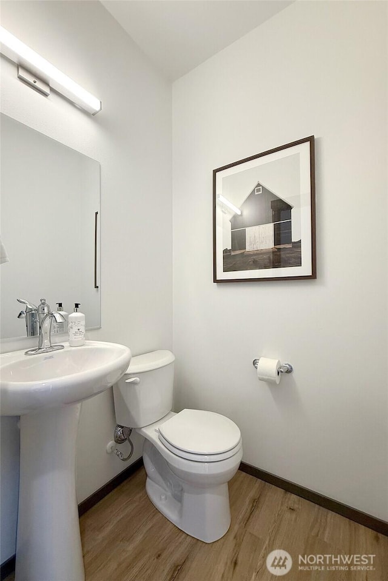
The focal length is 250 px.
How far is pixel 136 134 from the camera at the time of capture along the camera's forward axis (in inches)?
62.4

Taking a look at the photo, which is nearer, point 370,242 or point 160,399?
point 370,242

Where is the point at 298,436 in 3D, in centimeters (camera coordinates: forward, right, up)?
(137, 57, -79)

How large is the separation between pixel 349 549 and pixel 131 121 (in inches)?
95.6

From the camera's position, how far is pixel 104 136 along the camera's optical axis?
1.38 meters

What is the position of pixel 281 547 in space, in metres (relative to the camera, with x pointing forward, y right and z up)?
(1.10, 0.38, -1.12)

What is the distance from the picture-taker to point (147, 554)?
1.08m

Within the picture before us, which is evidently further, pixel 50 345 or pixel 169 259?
pixel 169 259

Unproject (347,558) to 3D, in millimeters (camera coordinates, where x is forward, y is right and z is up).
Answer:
(1060, 641, -1118)

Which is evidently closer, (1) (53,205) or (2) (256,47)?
(1) (53,205)

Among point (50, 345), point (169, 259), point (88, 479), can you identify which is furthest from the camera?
point (169, 259)

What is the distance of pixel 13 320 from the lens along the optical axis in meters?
1.03

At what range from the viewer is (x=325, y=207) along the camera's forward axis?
4.18 feet

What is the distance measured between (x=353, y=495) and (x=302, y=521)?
0.28 m

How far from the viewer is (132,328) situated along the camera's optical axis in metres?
1.55

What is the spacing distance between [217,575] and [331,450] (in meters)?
0.74

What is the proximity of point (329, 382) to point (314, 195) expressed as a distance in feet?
3.10

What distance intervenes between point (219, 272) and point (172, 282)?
42cm

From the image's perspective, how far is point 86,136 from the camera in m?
1.30

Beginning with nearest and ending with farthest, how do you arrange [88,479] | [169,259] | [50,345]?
[50,345] < [88,479] < [169,259]

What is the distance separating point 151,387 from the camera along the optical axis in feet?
4.52

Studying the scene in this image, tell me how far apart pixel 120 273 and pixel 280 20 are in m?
1.65

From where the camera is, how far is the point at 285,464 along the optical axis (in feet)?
4.67
